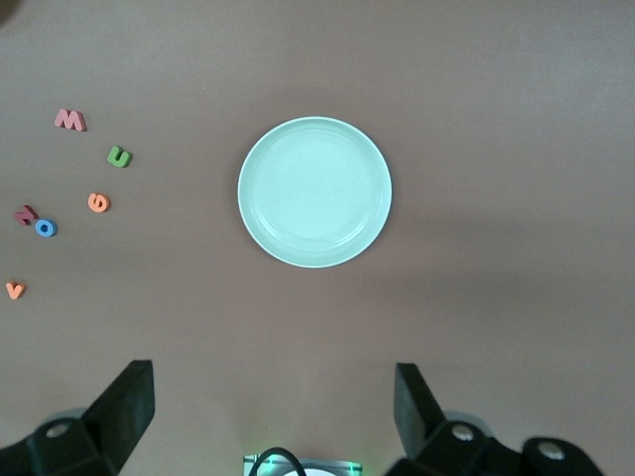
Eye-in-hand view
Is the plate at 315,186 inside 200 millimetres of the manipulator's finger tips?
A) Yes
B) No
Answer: B) No
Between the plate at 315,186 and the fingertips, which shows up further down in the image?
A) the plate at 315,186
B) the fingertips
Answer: B) the fingertips
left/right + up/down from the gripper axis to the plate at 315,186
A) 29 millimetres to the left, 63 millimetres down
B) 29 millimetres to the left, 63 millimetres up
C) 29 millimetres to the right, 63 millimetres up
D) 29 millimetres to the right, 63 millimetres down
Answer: C) 29 millimetres to the right, 63 millimetres up
